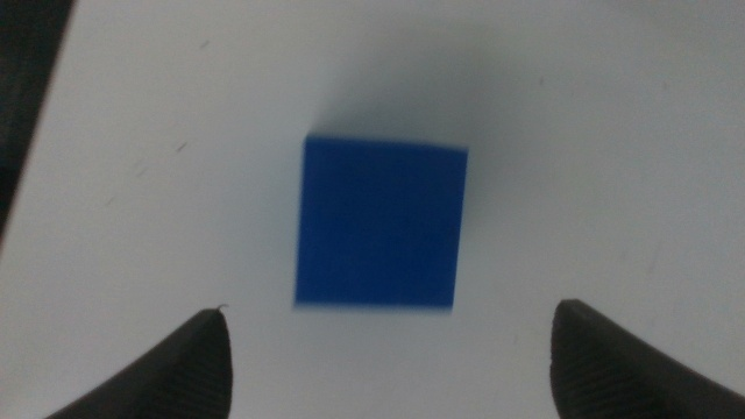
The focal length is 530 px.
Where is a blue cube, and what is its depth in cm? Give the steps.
Location: (381, 224)
Endpoints: (375, 305), (386, 141)
Size in pixels = √((386 − 375)² + (305 − 141)²) = 164 px
Actual size ≈ 5.0 cm
Depth = focal length × actual size / size in pixels = 530 × 5.0 / 164 = 16.2 cm
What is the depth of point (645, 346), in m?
0.094
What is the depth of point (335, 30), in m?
0.198
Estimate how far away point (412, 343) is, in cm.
22.2
